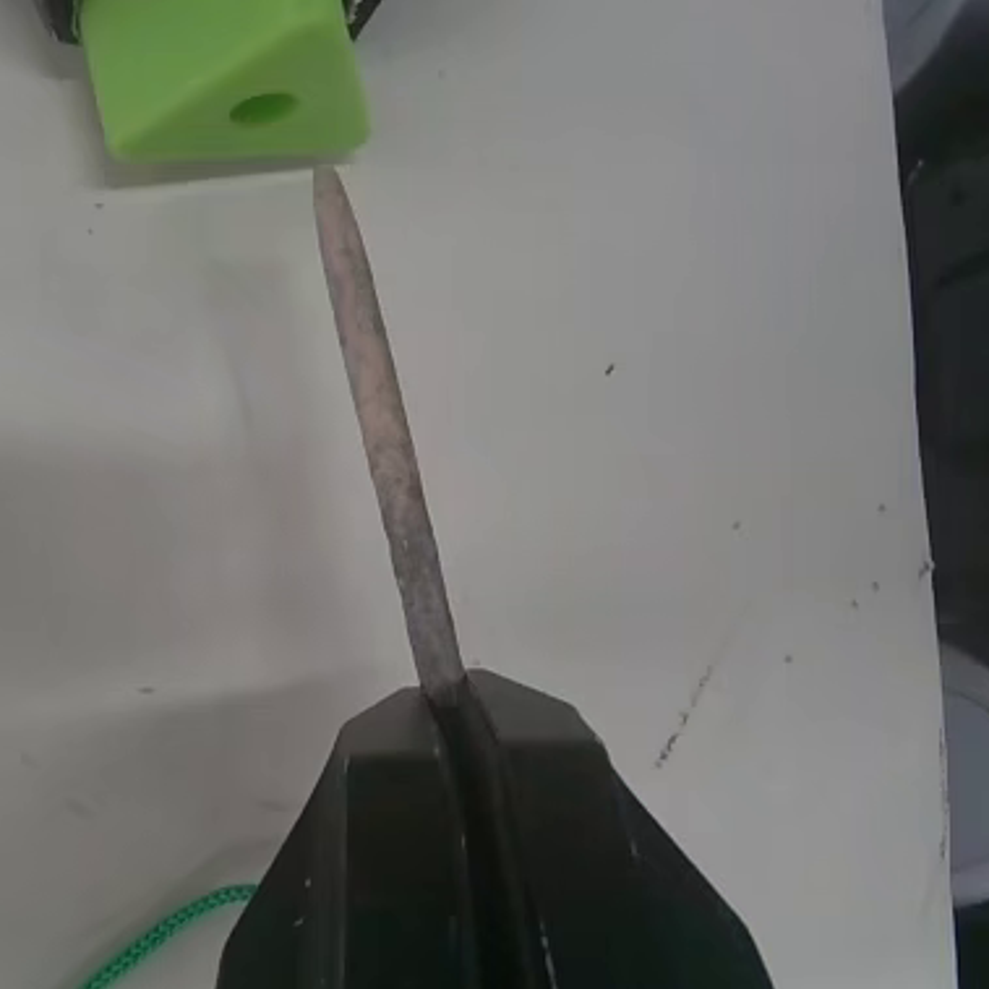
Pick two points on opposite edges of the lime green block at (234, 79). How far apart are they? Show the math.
Physical size ≈ 2.9 cm
Edge pixels: (92, 79), (358, 79)
Size in the image = 358 − 92 = 266 px
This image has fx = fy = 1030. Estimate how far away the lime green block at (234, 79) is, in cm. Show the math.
Distance = focal length × physical size ÷ size in the image = 1030 × 2.9 ÷ 266 = 11.2 cm
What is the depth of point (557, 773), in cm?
7.4
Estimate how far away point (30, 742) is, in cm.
12.0
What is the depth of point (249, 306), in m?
0.128
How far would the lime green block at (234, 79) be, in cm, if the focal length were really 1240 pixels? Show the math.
Distance = focal length × physical size ÷ size in the image = 1240 × 2.9 ÷ 266 = 13.5 cm
